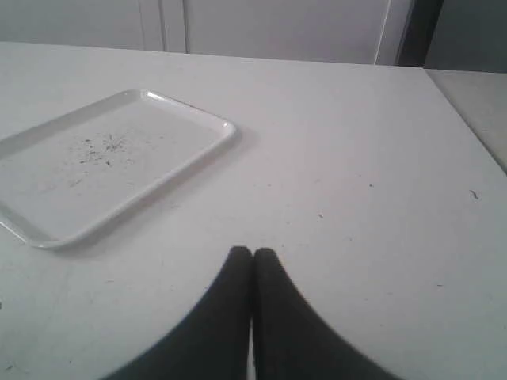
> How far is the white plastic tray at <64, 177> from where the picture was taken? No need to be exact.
0.40 m
